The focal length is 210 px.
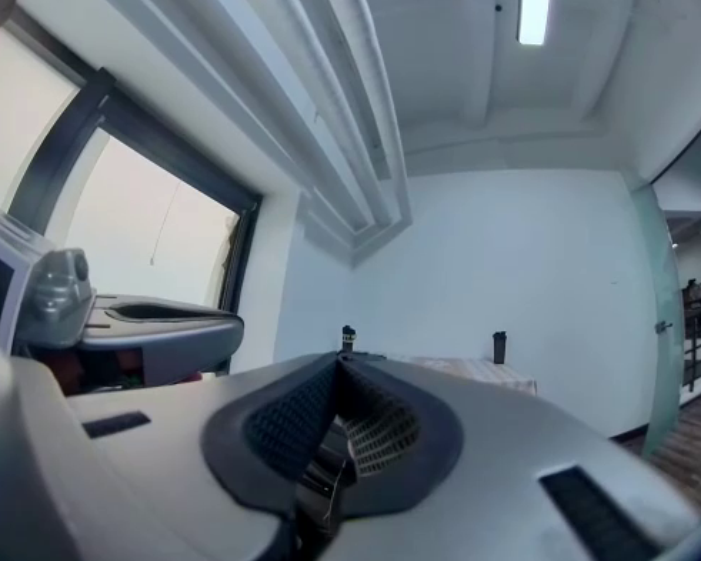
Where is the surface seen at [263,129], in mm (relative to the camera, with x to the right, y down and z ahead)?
(-390, -670, 771)

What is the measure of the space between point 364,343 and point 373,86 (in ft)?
5.83

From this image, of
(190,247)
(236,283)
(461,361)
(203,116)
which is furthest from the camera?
(461,361)

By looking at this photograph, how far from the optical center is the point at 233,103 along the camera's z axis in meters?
0.59

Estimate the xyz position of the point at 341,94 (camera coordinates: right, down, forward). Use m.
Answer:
(-0.027, -0.789, 0.717)

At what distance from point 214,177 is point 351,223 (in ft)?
4.29

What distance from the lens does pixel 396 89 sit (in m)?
1.69

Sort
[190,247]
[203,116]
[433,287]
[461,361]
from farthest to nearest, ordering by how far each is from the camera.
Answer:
[433,287]
[461,361]
[190,247]
[203,116]

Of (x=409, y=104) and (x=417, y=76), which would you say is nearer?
(x=417, y=76)

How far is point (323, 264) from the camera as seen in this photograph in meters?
1.48

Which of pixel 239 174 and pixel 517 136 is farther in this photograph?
pixel 517 136

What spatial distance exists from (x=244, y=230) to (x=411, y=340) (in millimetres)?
1466

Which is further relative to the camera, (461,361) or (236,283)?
(461,361)

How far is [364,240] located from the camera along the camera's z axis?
2012 millimetres

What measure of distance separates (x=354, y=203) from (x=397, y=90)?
1.42 m

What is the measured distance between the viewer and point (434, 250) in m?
1.78

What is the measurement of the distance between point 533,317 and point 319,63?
2.10m

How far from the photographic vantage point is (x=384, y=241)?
1.95m

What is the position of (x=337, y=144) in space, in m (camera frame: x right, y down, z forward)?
(-0.063, -0.724, 1.009)

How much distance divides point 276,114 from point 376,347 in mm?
1790

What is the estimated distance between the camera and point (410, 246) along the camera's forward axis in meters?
1.86

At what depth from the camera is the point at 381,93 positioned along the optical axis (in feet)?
2.22

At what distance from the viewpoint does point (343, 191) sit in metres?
1.50
